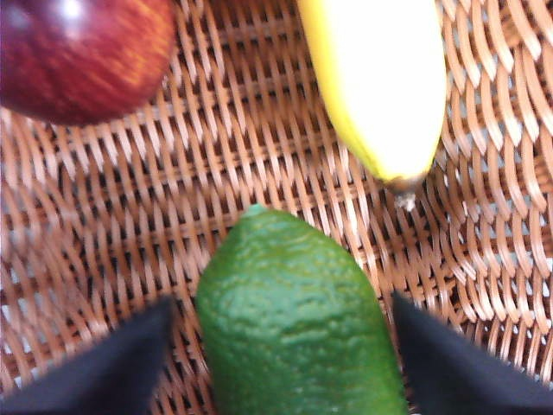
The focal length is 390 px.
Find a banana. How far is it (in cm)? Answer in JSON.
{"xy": [376, 78], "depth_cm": 10.9}
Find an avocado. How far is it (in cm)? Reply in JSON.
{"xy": [298, 324], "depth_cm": 9.3}
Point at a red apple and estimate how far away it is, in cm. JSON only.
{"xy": [82, 56], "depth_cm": 9.7}
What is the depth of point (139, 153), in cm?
14.5
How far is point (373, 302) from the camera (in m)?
0.102
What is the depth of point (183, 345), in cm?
10.1
